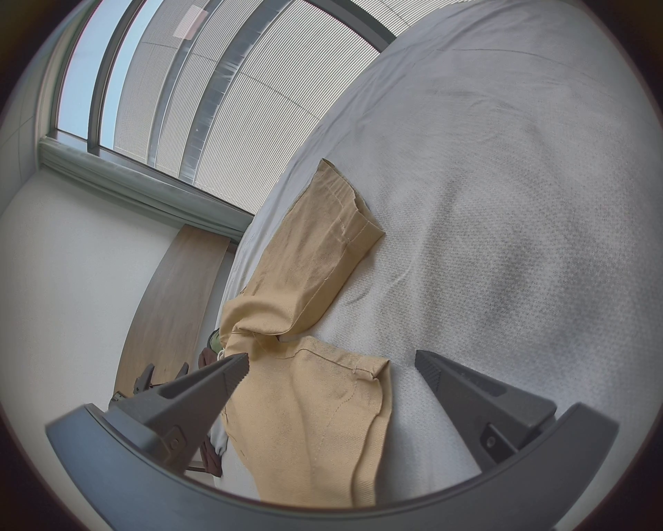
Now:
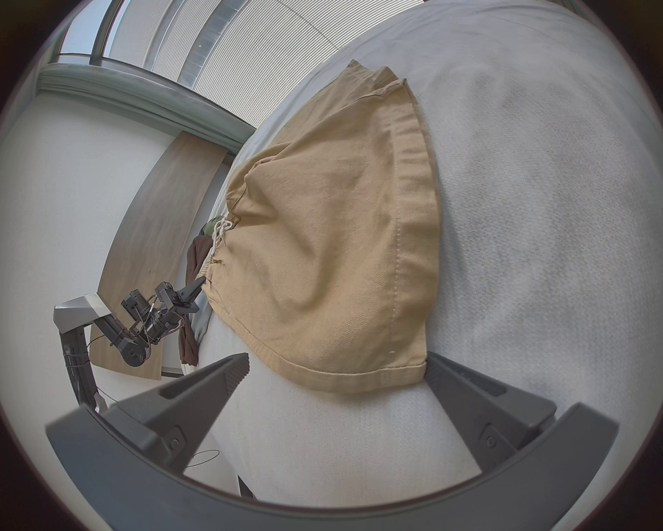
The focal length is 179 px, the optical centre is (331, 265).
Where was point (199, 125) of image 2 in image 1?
[199, 219]
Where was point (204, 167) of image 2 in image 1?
[209, 260]
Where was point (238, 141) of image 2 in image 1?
[238, 230]
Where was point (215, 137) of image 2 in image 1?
[216, 229]
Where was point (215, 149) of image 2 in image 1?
[218, 239]
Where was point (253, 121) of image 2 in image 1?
[251, 208]
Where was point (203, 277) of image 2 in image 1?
hidden
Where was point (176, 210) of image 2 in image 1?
[186, 306]
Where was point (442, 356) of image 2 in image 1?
on the gripper
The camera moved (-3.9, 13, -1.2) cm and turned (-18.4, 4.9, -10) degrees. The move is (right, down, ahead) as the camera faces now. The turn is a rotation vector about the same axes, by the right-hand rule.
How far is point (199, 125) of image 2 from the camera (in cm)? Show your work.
In image 1: (199, 219)
Lens distortion: too large to triangulate
Depth ≈ 81.4 cm
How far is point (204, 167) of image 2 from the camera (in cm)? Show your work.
In image 1: (209, 260)
Lens distortion: too large to triangulate
Depth ≈ 94.0 cm
